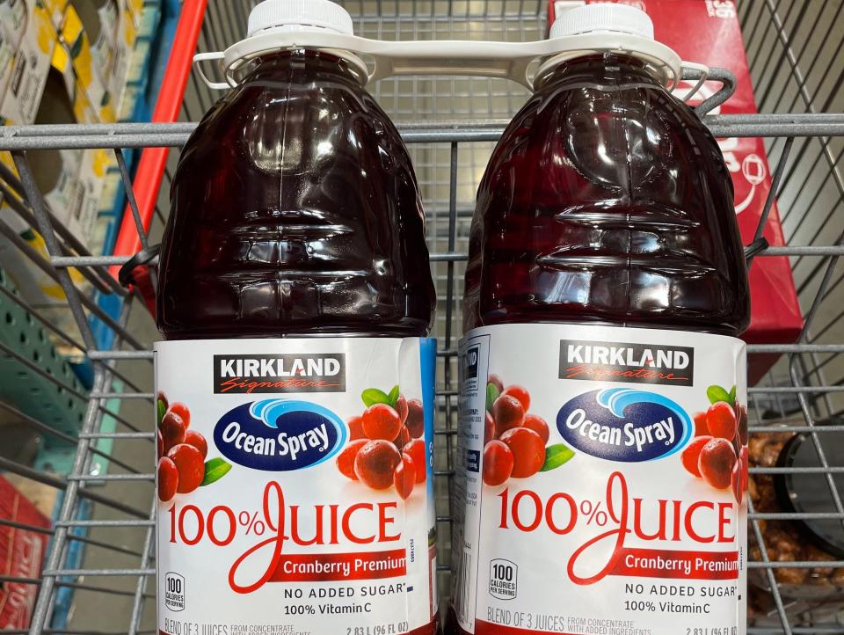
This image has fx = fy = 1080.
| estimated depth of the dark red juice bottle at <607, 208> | 53.1 centimeters. |
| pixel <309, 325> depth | 52.5 centimeters. |
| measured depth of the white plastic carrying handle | 55.3 centimeters. |
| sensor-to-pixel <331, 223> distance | 52.7 centimeters. |
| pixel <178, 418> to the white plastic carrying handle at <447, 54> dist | 22.6 centimeters. |
